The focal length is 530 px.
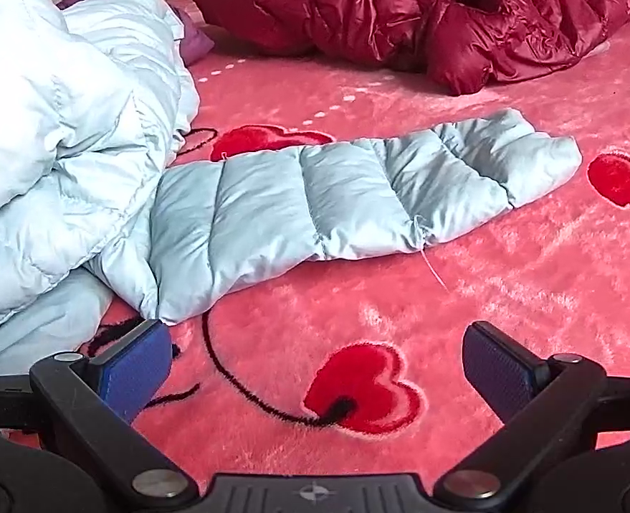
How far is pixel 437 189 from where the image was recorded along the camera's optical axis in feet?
0.865

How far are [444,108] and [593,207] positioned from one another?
0.537ft

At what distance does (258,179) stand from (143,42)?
15.8cm

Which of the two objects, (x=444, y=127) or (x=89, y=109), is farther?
(x=444, y=127)

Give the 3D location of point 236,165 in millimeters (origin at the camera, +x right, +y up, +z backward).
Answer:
(-50, 58, -332)

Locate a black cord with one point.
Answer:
(242, 384)

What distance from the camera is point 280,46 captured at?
0.507m

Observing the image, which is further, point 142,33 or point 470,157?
point 142,33

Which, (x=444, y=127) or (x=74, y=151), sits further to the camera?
(x=444, y=127)

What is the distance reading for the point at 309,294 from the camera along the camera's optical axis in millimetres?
265

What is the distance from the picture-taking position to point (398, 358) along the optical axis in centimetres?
22.5

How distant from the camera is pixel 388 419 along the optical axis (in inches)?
7.96

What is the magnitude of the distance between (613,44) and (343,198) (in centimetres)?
39.0

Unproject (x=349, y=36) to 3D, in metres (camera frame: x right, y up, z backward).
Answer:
(0.030, 0.199, -0.451)

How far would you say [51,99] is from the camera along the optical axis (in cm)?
24.2

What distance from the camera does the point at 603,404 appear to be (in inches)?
3.20

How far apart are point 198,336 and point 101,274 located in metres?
0.064

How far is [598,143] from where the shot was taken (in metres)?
0.318
